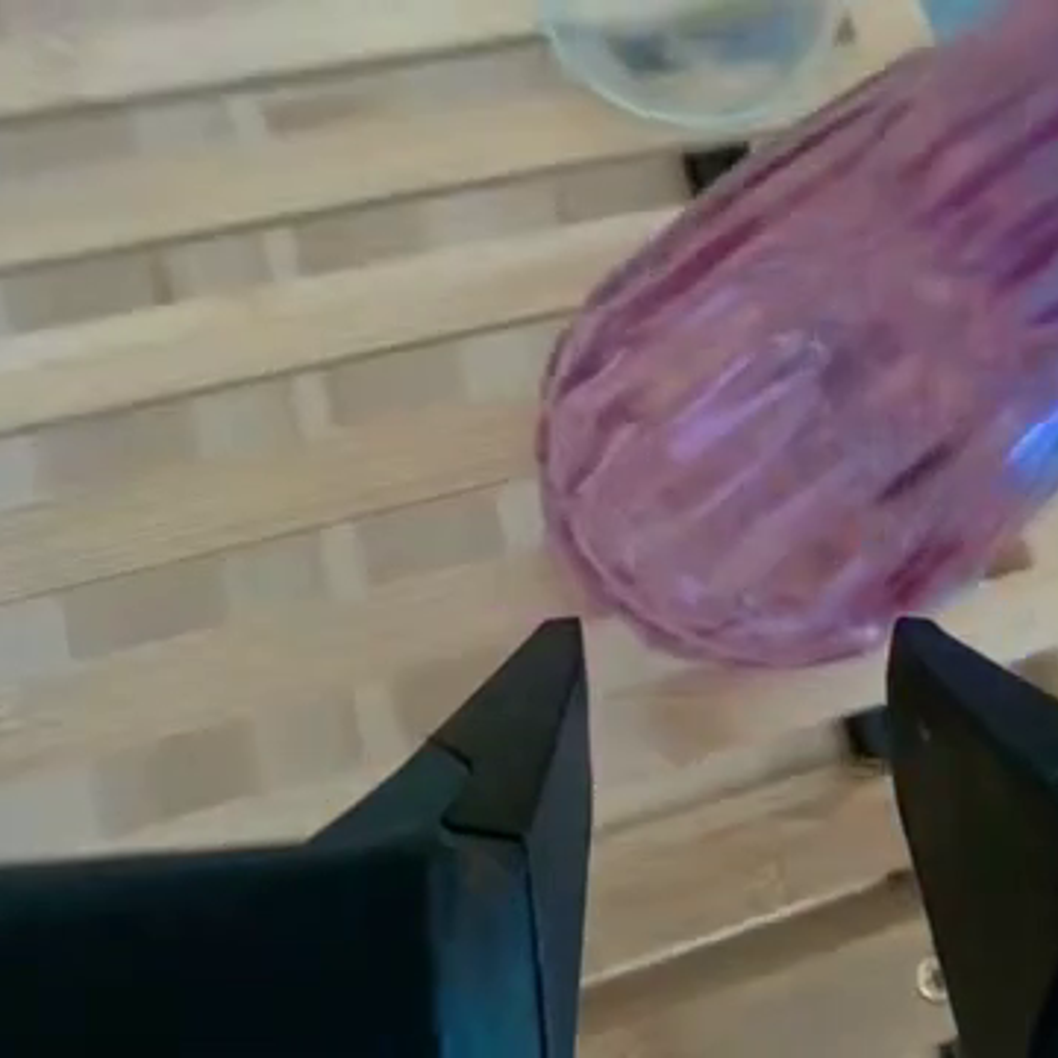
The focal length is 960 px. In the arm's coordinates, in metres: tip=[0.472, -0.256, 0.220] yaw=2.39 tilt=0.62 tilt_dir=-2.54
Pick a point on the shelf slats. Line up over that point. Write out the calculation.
Shelf slats: at (72, 512)
Spot straight below the gripper: (655, 709)
Error right in the image ≈ -0.095 m
Error up in the image ≈ 0.030 m
Image right, in the arm's axes = (cos(yaw), sin(yaw)) = (cos(2.39), sin(2.39)) = (-0.731, 0.683)
Image up, in the arm's axes = (-sin(yaw), cos(yaw)) = (-0.683, -0.731)
Move = error right * image right + error up * image up = -0.095 * (-0.731, 0.683) + 0.030 * (-0.683, -0.731) = (0.049, -0.087) m
Goal = tip + move = (0.472, -0.256) + (0.049, -0.087) = (0.521, -0.343) m
Length of the move = sqrt(0.049^2 + (-0.087)^2) = 0.100 m
Lined up already (within 0.02 m)? 0.100 >= 0.02, so no
